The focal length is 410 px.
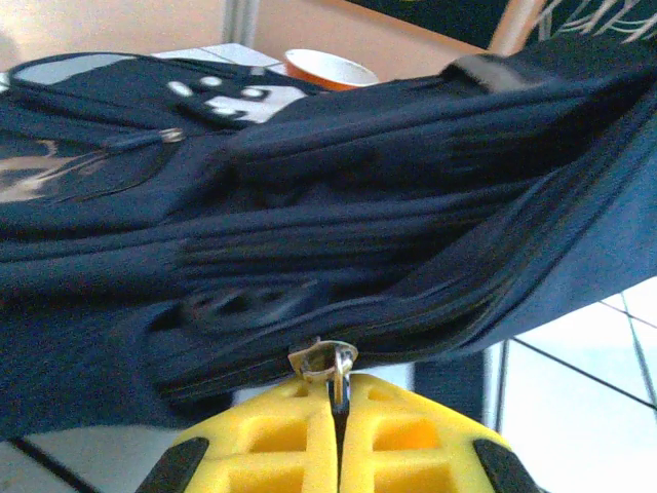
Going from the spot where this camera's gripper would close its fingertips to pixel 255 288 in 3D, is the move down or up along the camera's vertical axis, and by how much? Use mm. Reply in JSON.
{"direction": "up", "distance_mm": 24}

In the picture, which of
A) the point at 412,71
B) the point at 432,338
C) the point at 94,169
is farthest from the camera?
the point at 412,71

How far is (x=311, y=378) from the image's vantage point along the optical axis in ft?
0.27

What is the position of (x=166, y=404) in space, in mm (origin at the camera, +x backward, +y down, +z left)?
(-92, 35, 36)

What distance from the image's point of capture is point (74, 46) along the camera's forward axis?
0.47 m

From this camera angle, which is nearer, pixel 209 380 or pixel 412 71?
pixel 209 380

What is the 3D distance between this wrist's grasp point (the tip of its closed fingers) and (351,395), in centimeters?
1.5

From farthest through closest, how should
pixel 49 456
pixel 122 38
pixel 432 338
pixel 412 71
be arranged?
pixel 412 71 > pixel 122 38 > pixel 49 456 > pixel 432 338

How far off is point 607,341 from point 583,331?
0.059 feet

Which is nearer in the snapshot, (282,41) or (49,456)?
(49,456)

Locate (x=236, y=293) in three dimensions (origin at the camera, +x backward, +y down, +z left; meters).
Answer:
(-0.103, 0.011, 0.023)

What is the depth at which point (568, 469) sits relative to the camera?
20.6cm

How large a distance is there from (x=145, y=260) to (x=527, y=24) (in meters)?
0.64

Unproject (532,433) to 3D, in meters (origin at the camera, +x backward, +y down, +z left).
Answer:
(-0.218, 0.100, -0.112)

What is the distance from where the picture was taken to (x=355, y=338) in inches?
3.37

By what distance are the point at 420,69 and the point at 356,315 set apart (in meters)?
0.64

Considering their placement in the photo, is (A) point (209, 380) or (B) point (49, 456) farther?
(B) point (49, 456)

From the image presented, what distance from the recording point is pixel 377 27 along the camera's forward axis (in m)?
0.63

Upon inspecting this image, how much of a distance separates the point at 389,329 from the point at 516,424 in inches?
7.14

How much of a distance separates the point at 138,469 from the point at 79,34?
0.51 meters

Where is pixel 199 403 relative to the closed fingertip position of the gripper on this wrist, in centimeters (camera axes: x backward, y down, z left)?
(0.0, 0.2, 3.1)

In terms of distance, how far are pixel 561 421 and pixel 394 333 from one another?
205mm

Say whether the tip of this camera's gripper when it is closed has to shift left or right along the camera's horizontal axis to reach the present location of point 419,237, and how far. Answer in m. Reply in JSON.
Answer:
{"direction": "right", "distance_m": 0.023}

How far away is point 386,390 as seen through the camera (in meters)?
0.08

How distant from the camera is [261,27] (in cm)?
70.5

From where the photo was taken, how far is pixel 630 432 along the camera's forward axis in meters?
0.24

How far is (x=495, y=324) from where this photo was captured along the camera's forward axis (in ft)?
0.27
